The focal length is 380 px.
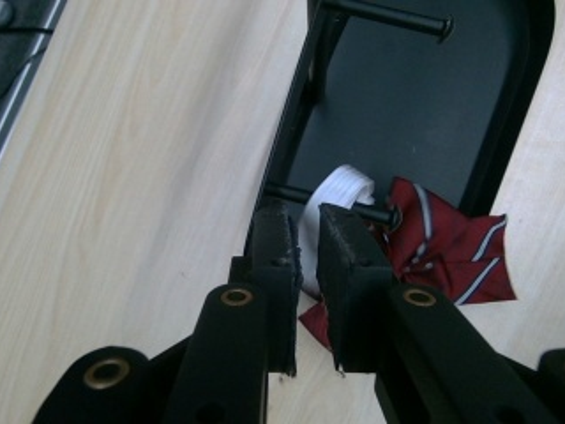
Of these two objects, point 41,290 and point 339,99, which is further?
point 41,290

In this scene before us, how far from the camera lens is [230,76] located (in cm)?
32.2

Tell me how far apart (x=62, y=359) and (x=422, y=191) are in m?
0.327

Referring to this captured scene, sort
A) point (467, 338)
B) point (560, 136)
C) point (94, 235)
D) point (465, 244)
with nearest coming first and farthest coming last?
1. point (467, 338)
2. point (465, 244)
3. point (560, 136)
4. point (94, 235)

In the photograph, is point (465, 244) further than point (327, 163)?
No

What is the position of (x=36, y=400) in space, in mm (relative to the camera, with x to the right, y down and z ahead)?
(-218, 166, 329)

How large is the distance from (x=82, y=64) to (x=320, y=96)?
21.8 centimetres

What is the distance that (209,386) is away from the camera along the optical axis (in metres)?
0.052

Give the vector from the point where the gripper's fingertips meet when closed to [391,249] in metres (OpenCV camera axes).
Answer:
(0.066, 0.018, 0.144)

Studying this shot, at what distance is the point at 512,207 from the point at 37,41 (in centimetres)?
130.2

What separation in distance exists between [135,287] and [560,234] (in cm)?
33.7

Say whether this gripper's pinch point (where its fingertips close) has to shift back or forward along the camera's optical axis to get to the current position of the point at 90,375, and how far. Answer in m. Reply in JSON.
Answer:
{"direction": "back", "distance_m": 0.058}

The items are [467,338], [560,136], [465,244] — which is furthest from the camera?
[560,136]

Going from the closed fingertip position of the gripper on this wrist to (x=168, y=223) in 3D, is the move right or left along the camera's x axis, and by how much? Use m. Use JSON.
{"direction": "left", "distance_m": 0.102}

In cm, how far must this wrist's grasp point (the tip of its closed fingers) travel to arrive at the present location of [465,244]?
19.1

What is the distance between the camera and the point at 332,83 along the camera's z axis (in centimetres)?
30.9

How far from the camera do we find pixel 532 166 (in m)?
0.293

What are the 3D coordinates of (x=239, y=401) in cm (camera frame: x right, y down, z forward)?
(-0.6, 2.5, 4.9)

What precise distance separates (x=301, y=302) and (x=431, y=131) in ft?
0.551

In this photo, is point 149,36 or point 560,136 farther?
point 149,36

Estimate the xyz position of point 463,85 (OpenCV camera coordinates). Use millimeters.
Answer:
(140, -97, 299)

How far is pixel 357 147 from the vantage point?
0.998 ft

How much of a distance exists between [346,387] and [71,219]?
0.272 meters

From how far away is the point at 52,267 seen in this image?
332 millimetres

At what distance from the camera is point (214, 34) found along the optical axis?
0.325m

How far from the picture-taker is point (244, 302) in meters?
0.071

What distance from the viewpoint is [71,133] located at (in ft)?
1.103
